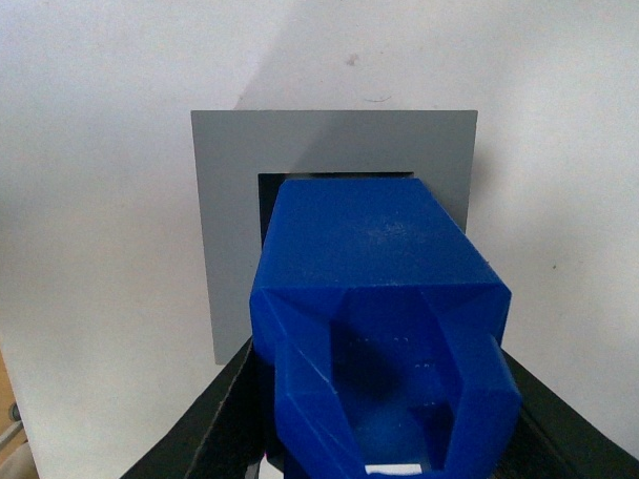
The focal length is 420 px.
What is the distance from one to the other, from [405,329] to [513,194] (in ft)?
0.586

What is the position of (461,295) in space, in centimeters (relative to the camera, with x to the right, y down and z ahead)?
(2.4, 0.9, 6.9)

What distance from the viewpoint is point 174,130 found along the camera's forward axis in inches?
8.08

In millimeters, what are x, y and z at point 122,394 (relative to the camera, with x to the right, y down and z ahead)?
(-115, 90, 242)

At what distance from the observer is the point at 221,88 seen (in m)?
0.201

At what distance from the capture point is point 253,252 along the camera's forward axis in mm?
139

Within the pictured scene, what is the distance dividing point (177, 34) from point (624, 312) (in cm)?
28.6

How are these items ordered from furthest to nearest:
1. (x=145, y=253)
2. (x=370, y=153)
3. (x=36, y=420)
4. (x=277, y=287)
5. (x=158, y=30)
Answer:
(x=36, y=420) → (x=145, y=253) → (x=158, y=30) → (x=370, y=153) → (x=277, y=287)

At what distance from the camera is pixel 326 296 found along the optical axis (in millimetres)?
69

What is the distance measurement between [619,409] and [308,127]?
27.4cm

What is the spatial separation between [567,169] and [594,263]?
5.8 cm

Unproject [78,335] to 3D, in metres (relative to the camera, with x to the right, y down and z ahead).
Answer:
(-0.134, 0.054, 0.231)

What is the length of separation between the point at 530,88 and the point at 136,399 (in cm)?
27.4

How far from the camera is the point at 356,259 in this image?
7.8 centimetres

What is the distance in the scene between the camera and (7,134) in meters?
0.203

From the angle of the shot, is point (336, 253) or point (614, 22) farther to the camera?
point (614, 22)

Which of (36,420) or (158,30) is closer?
(158,30)

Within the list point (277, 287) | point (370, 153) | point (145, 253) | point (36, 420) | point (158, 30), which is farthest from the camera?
point (36, 420)

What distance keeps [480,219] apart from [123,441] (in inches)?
9.70

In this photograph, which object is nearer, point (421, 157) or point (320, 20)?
point (421, 157)

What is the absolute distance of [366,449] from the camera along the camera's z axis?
3.03 inches

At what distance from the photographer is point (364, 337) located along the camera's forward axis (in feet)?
0.233

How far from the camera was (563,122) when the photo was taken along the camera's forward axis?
21.2 cm
